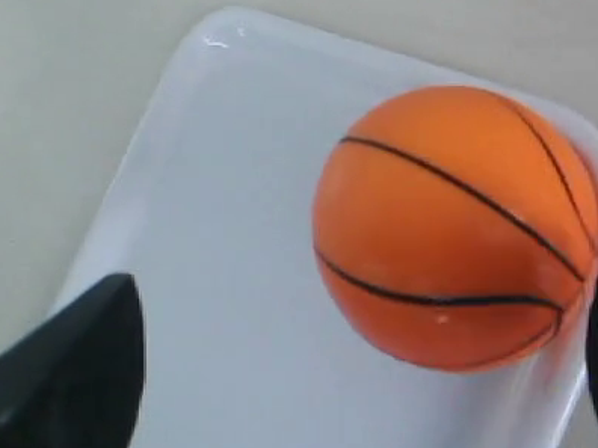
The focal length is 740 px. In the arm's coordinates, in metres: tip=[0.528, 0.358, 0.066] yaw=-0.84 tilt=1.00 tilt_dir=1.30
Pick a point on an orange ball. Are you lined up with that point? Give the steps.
Orange ball: pixel (458, 227)
Spot straight below the gripper: (428, 336)
Offset right in the image ≈ 0.010 m
Offset up in the image ≈ 0.017 m
Image right, in the arm's axes = (cos(yaw), sin(yaw)) = (cos(-0.84), sin(-0.84)) = (0.667, -0.745)
Image up, in the arm's axes = (-sin(yaw), cos(yaw)) = (0.745, 0.667)
Move = offset right · image right + offset up · image up = 0.010 · (0.667, -0.745) + 0.017 · (0.745, 0.667) = (0.019, 0.004) m
New position = tip + move = (0.528, 0.358) + (0.019, 0.004) = (0.547, 0.362) m
Distance to move = √(0.019² + 0.004²) = 0.019 m
Lined up (within 0.02 m)? 0.019 < 0.02, so yes
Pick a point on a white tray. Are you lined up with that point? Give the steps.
White tray: pixel (234, 291)
Spot straight below the gripper: (428, 336)
Offset right in the image ≈ -0.105 m
Offset up in the image ≈ 0.030 m
Image right, in the arm's axes = (cos(yaw), sin(yaw)) = (cos(-0.84), sin(-0.84)) = (0.667, -0.745)
Image up, in the arm's axes = (-sin(yaw), cos(yaw)) = (0.745, 0.667)
Move = offset right · image right + offset up · image up = -0.105 · (0.667, -0.745) + 0.030 · (0.745, 0.667) = (-0.048, 0.098) m
New position = tip + move = (0.528, 0.358) + (-0.048, 0.098) = (0.480, 0.456) m
Distance to move = √((-0.048)² + 0.098²) = 0.109 m
Lined up (within 0.02 m)? 0.109 ≥ 0.02, so no
